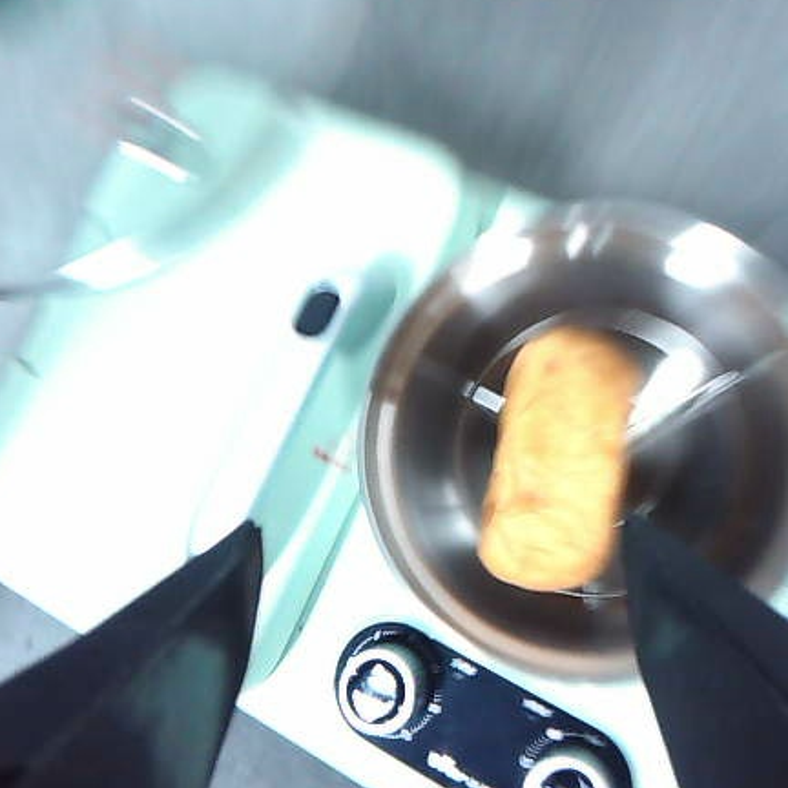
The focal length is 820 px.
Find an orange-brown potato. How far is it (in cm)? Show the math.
Position in the image: (559, 466)
Opposite edges: (538, 590), (581, 329)
Size in the image = sqrt((581 - 538)^2 + (590 - 329)^2) = 265 px
Real size: about 9.0 cm
Depth = focal length * real size / size in the image = 820 * 9.0 / 265 = 27.8 cm
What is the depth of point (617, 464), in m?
0.269
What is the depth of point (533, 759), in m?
0.324
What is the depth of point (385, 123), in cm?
46.0
